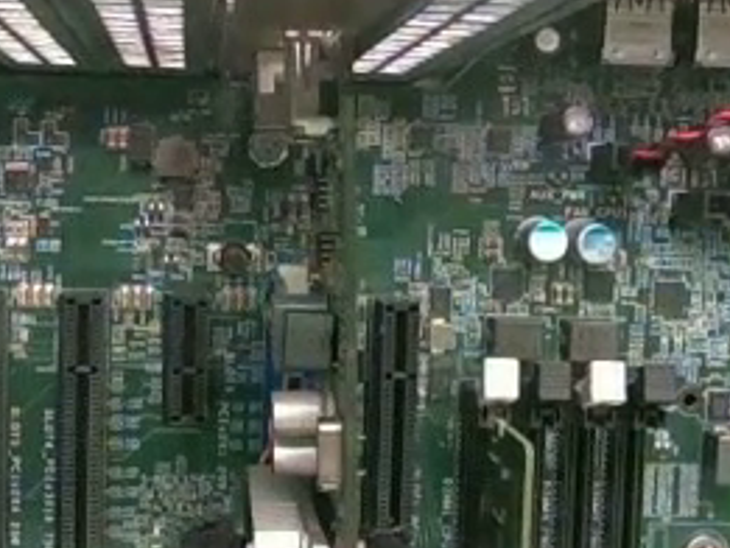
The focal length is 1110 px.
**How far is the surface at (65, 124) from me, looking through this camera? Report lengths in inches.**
I'd estimate 8.4 inches.

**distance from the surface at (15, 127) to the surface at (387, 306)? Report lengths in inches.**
Roughly 3.2 inches.

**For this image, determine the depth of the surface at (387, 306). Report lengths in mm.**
About 216 millimeters from the camera.

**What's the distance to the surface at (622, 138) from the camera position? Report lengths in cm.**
I'd say 22.9 centimeters.

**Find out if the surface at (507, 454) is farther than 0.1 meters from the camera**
yes

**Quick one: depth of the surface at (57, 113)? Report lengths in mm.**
212 millimeters or so.

